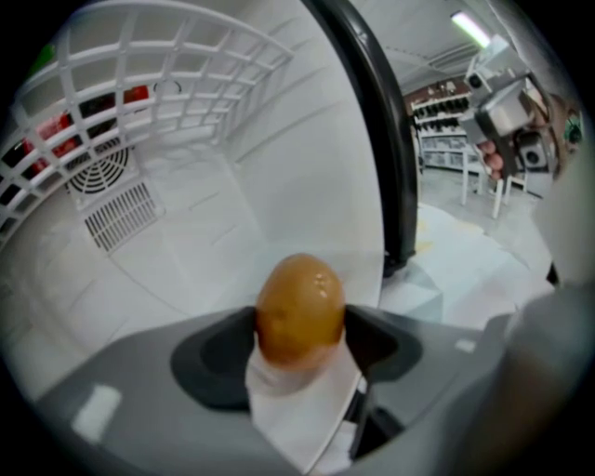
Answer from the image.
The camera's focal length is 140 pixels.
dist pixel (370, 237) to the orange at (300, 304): 13.0cm
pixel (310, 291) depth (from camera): 7.8cm
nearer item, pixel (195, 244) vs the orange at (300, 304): the orange at (300, 304)
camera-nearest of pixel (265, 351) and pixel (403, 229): pixel (265, 351)
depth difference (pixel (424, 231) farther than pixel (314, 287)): 15.9cm
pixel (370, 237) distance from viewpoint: 16.1cm
